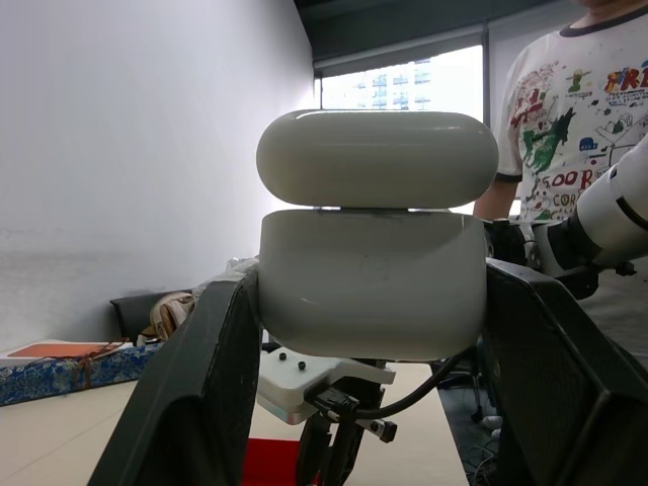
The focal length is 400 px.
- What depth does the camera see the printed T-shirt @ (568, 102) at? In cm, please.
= 71.0
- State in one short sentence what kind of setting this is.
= It is an indoor room with a pale table, a plain wall and a window.
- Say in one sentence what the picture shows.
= A dark gripper holds a glossy white rounded object above a table, with a robot arm and a person in a printed T-shirt behind it.
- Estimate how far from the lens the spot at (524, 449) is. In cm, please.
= 7.3
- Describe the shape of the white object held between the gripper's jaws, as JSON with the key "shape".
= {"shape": "rounded rectangle"}
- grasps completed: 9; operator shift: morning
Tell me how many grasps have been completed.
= 9 grasps
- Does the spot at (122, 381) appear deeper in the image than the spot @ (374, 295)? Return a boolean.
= true
